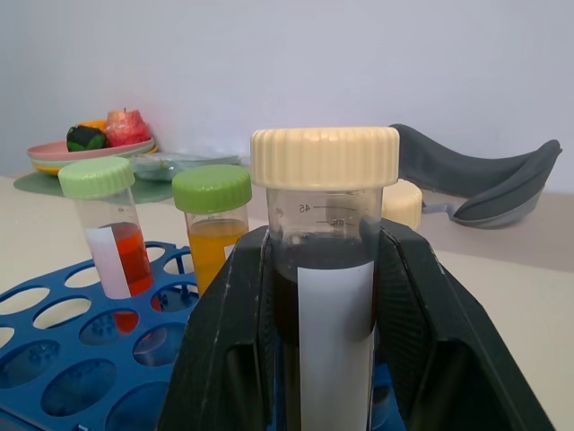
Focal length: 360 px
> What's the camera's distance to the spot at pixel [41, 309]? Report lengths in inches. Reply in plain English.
I'd say 7.5 inches.
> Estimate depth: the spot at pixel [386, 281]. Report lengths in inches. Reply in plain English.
It's about 3.1 inches away.
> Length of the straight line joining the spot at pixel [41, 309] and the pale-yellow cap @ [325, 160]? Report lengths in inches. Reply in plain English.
Looks like 7.7 inches.
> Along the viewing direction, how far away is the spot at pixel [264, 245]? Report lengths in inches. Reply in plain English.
The camera is 3.1 inches from the spot at pixel [264, 245].
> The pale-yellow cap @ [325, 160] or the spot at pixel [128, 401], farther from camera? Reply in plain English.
Looks like the spot at pixel [128, 401].
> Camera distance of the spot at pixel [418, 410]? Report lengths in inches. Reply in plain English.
2.5 inches, roughly.
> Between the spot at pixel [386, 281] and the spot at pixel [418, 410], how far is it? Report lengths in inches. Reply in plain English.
Best guess: 1.0 inches.
